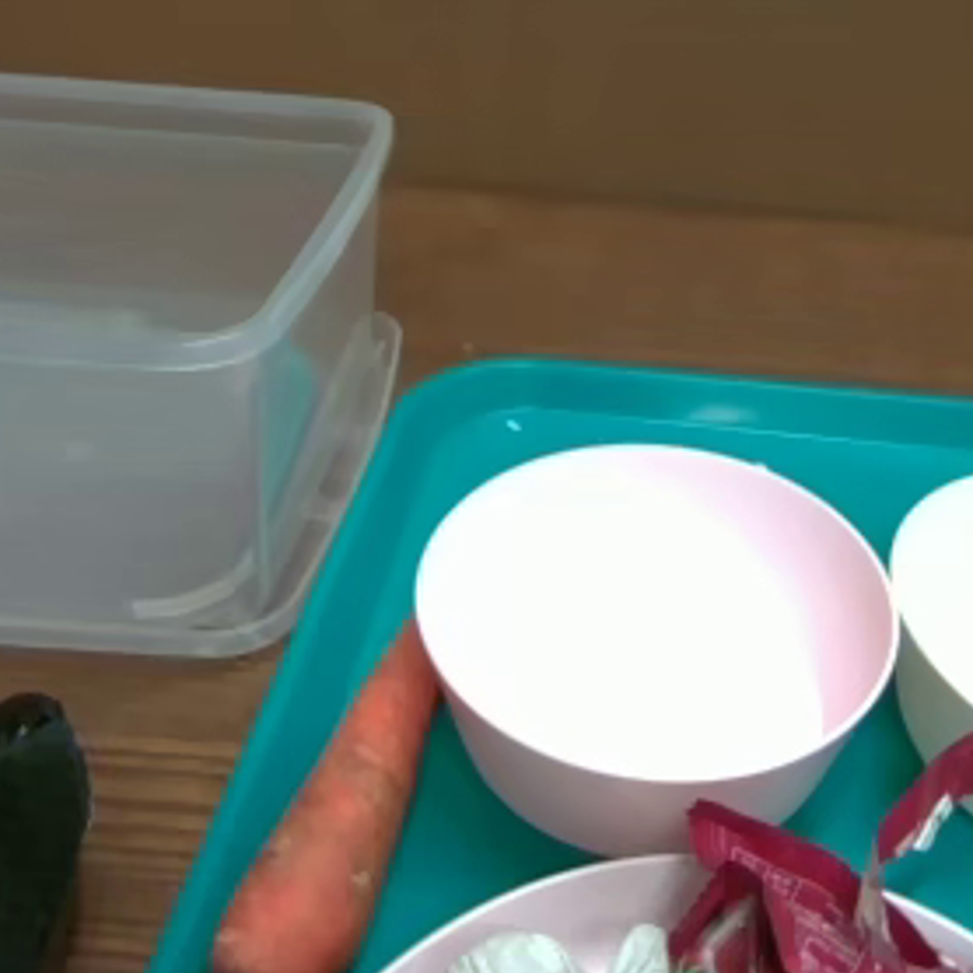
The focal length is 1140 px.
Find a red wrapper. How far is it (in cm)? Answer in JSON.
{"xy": [792, 918], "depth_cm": 21.8}
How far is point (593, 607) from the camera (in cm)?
33.0
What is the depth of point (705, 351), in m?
0.488
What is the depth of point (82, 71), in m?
0.588
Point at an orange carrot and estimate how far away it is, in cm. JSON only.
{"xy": [295, 925], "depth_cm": 22.2}
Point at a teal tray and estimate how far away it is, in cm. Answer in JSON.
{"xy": [873, 446], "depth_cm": 42.7}
